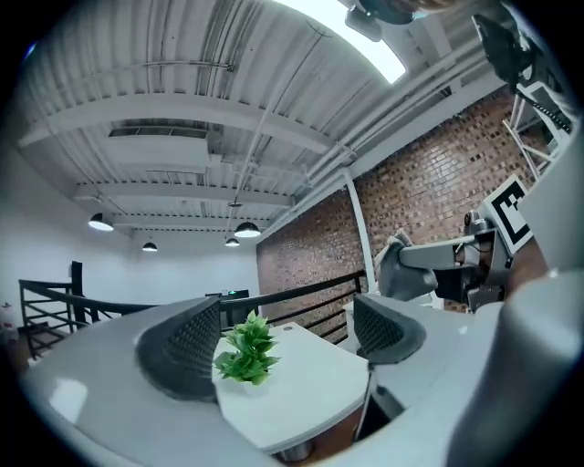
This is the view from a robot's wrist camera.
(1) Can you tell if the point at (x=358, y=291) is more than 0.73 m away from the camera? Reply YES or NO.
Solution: YES.
